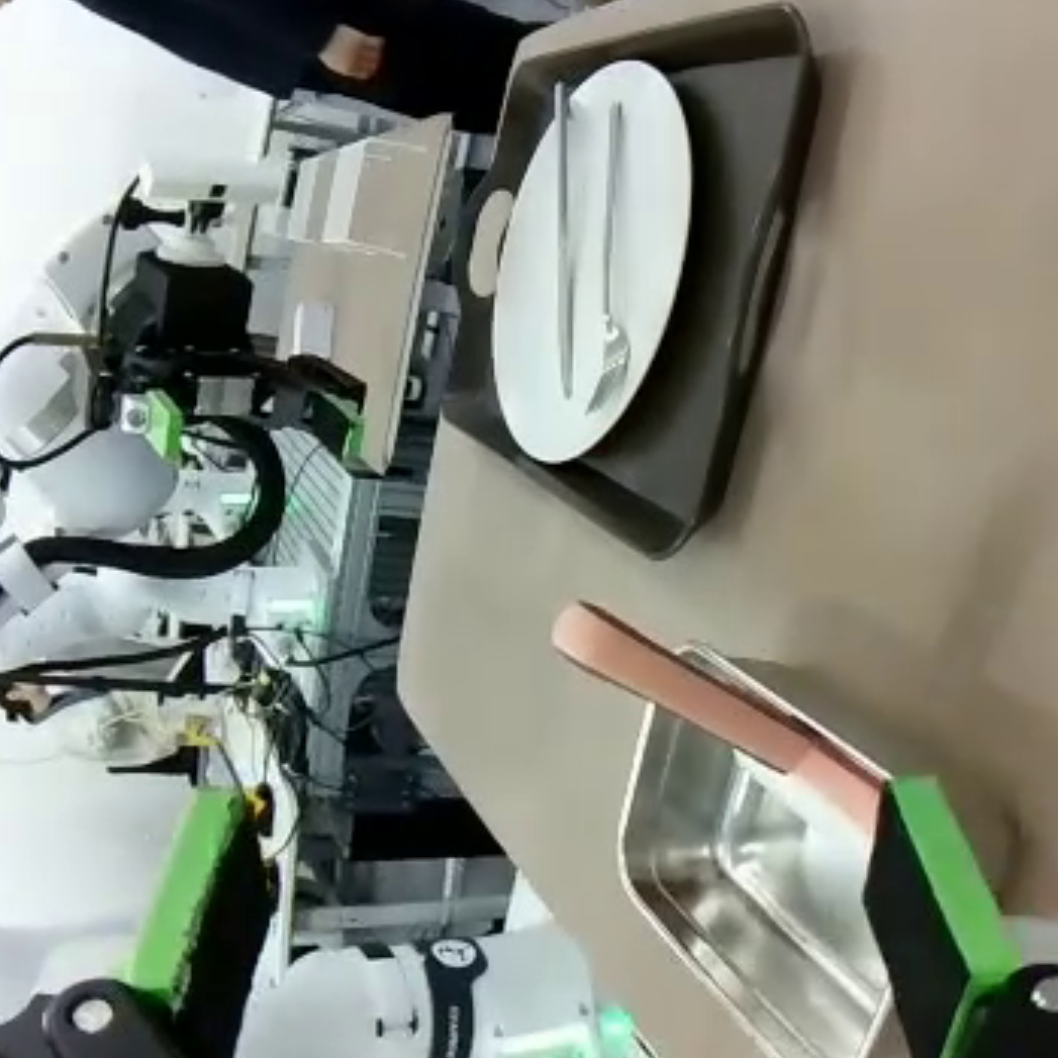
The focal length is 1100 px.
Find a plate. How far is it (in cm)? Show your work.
Pixel: (556, 425)
Endpoints: (547, 462), (635, 63)
Size in pixels = sqrt((635 - 547)**2 + (462 - 63)**2) = 409 px
True size ~ 25.4 cm
Depth = focal length * true size / size in pixels = 1100 * 25.4 / 409 = 68.3 cm
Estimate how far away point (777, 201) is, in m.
0.490
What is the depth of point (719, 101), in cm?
58.0
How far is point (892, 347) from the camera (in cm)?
44.8
